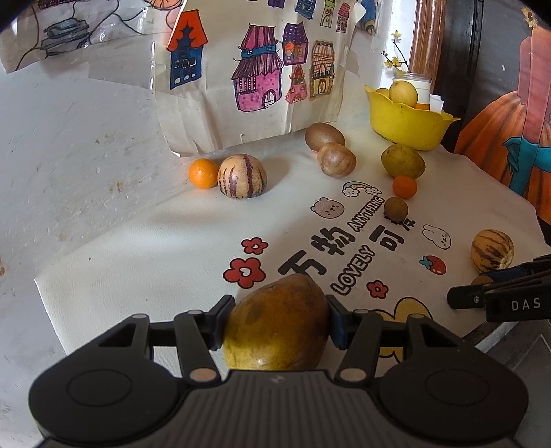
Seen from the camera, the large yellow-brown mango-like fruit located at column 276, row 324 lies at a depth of 10.5 cm.
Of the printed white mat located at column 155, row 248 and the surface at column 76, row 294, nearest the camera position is the surface at column 76, row 294.
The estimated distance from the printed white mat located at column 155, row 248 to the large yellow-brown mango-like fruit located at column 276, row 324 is 14.7 cm.
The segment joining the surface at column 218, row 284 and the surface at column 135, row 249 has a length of 8.6 cm.
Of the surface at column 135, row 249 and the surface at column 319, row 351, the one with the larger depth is the surface at column 135, row 249.
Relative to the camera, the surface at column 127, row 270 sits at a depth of 18.3 cm.
